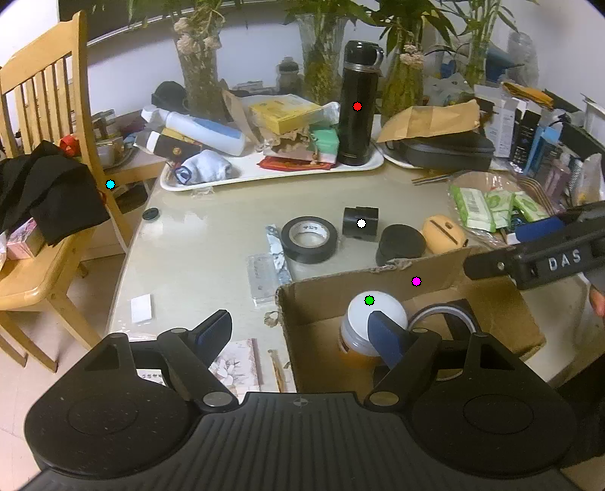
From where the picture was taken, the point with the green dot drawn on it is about 23cm away.
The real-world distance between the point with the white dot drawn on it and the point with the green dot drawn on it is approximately 15cm.
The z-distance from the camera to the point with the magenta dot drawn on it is 28cm.
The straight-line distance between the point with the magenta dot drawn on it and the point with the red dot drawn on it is 33cm.
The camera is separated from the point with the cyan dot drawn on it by 72cm.
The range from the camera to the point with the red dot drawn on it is 43cm.
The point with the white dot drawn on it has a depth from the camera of 35cm.
